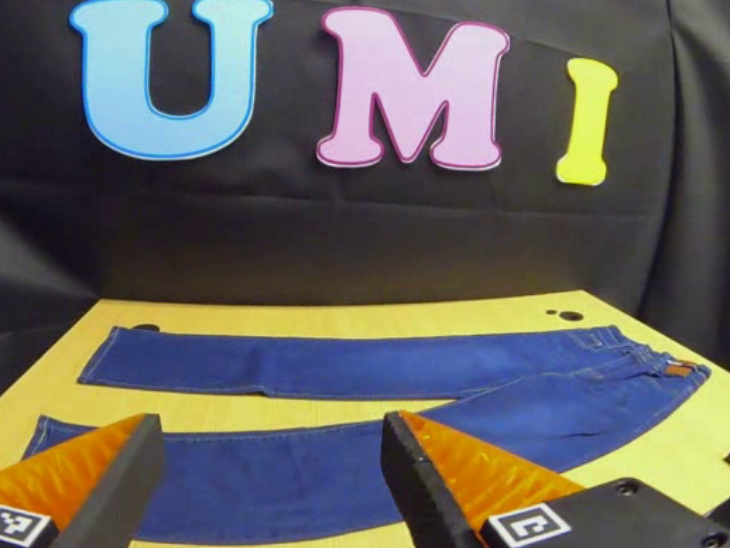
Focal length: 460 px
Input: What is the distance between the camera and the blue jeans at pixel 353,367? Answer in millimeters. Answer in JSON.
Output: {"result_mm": 686}
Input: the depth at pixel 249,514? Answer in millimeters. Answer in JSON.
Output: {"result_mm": 366}
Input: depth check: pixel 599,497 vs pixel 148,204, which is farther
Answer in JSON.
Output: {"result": "pixel 148,204"}
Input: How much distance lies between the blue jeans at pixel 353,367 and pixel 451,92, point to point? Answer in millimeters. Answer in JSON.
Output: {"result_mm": 555}
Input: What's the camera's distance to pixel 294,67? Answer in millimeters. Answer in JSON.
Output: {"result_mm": 666}
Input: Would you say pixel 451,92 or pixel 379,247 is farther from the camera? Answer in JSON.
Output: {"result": "pixel 379,247"}
